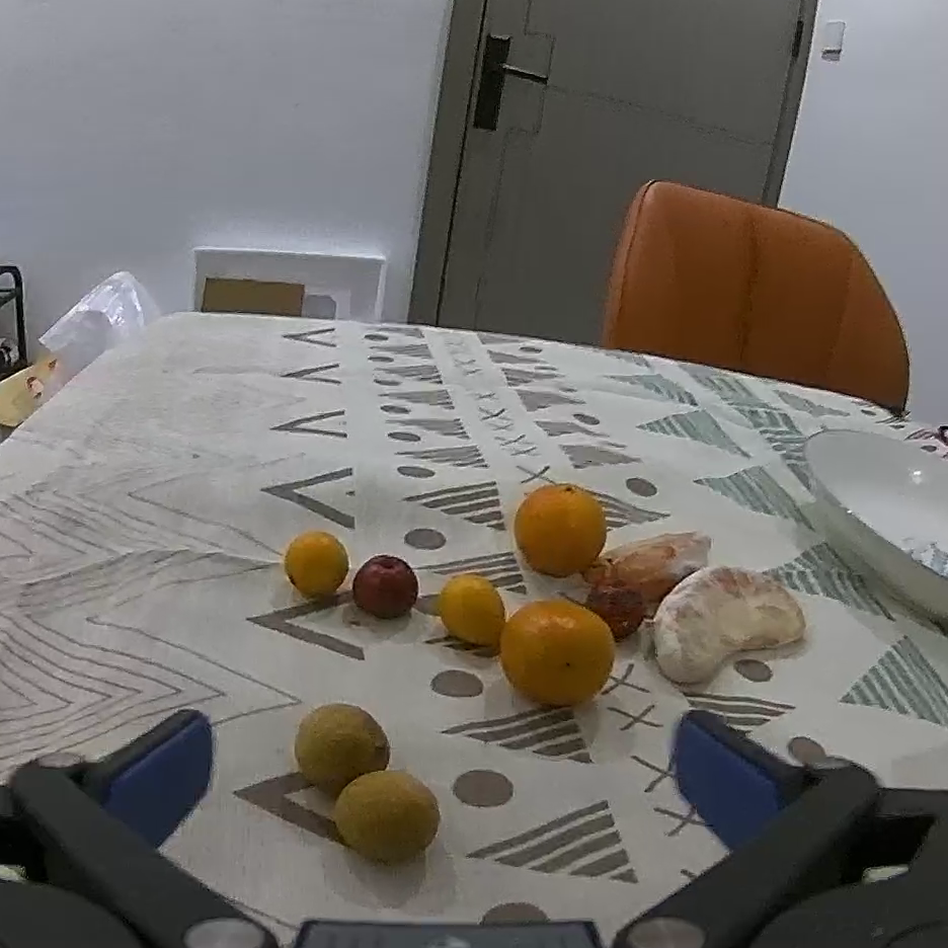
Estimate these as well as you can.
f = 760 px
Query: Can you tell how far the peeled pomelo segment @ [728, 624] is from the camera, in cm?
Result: 29 centimetres
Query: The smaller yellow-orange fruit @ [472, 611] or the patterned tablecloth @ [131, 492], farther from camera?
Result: the patterned tablecloth
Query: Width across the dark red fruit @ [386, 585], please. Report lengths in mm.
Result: 26 millimetres
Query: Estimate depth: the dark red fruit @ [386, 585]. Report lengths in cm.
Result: 28 centimetres
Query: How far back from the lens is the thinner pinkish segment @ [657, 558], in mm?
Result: 317 millimetres
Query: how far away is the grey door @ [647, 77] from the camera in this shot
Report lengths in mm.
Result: 1502 millimetres
